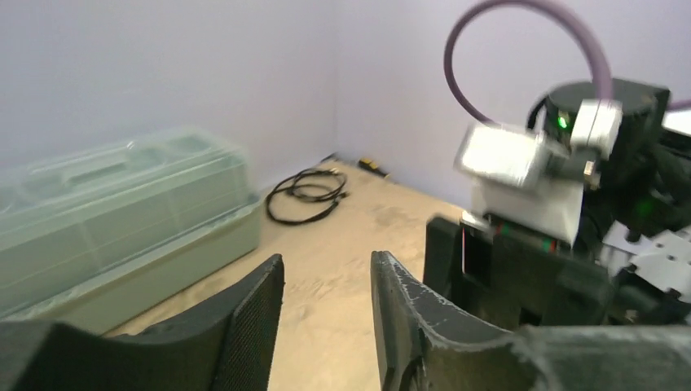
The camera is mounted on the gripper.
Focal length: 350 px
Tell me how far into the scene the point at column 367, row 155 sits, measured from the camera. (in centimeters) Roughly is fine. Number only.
104
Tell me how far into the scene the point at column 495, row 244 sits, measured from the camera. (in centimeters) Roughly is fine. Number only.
20
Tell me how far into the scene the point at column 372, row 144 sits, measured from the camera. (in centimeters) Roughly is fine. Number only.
101
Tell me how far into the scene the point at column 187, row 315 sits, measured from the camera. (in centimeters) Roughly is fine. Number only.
8
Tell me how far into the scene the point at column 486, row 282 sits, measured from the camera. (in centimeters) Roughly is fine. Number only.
22
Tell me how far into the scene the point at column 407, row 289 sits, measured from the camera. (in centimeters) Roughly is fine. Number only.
10
